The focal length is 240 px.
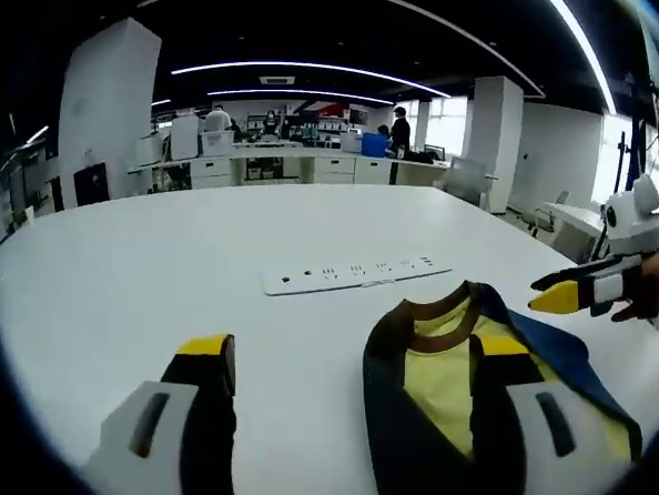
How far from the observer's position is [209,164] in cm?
175.5

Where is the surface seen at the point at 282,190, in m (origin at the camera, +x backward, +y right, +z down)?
(-0.733, -0.154, -0.183)

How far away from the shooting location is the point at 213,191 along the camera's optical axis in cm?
70.1

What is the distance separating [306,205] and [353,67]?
5.063 metres

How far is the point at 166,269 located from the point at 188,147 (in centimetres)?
194.4

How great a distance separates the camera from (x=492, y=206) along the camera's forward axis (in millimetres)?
3479

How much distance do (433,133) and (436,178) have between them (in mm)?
3552

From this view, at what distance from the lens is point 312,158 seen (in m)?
2.118

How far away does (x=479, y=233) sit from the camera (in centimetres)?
50.9

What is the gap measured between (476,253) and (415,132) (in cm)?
630.3

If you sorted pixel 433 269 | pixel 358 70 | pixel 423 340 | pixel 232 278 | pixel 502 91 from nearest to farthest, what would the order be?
1. pixel 423 340
2. pixel 232 278
3. pixel 433 269
4. pixel 502 91
5. pixel 358 70

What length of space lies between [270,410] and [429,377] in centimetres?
14.0

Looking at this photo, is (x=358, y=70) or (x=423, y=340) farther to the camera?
(x=358, y=70)

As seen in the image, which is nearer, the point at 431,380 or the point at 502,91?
the point at 431,380

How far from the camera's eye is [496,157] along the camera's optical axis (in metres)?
3.073

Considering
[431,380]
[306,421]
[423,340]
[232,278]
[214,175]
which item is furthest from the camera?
[214,175]

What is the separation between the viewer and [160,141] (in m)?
1.644

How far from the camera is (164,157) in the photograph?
5.631 feet

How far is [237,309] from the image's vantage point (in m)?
0.253

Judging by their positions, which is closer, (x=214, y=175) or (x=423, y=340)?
(x=423, y=340)

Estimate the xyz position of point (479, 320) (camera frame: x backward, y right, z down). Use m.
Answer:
(-0.232, 0.180, 0.091)

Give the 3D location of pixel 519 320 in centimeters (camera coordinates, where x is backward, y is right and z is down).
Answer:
(-20.2, 22.5, 9.1)

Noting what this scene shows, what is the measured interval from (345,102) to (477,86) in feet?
12.137
